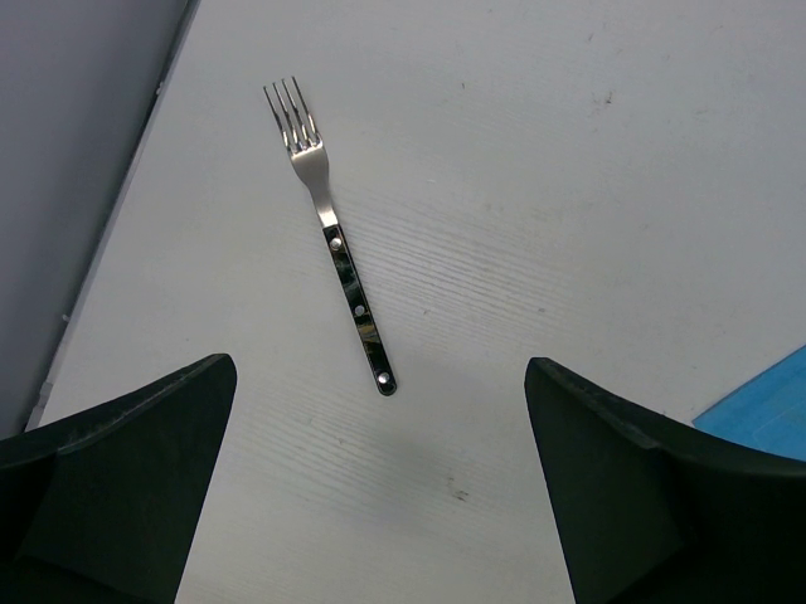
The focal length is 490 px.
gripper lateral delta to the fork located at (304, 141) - Left 5.9 centimetres
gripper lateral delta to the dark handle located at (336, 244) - Left 3.5 centimetres
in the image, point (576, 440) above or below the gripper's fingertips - Below
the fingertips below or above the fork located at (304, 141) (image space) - Below
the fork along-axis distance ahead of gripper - 21.6 centimetres
